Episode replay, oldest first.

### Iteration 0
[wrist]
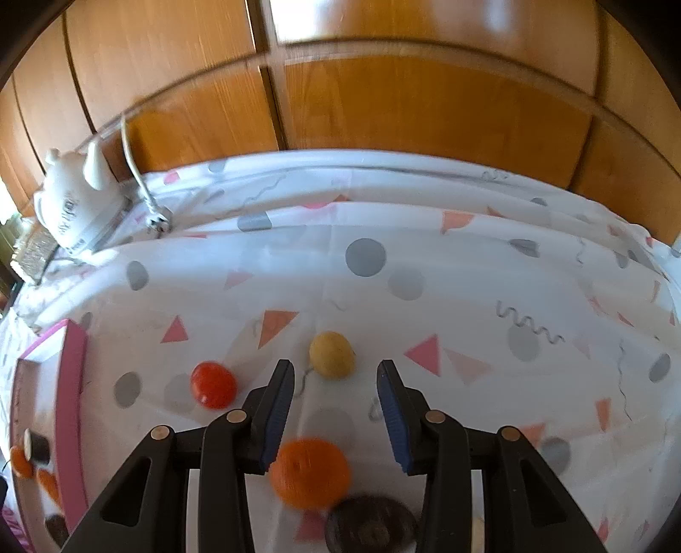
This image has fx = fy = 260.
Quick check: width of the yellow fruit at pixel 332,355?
2.6 centimeters


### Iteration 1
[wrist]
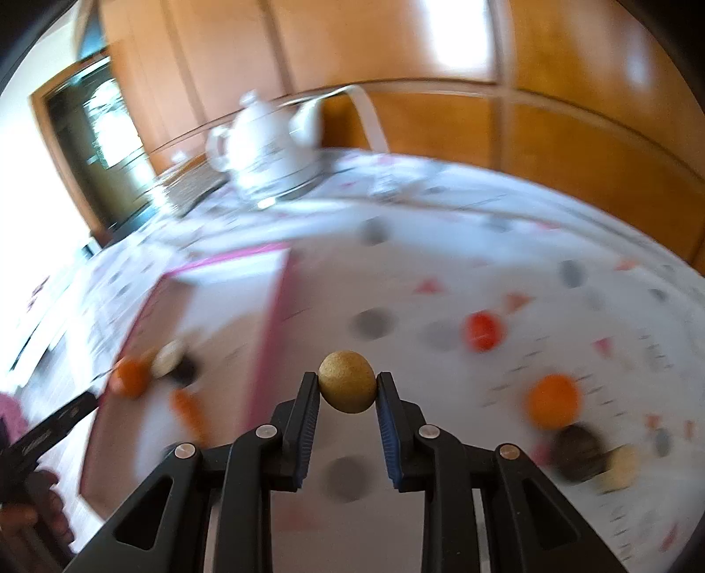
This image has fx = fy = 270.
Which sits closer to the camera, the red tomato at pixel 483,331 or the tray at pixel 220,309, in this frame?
the red tomato

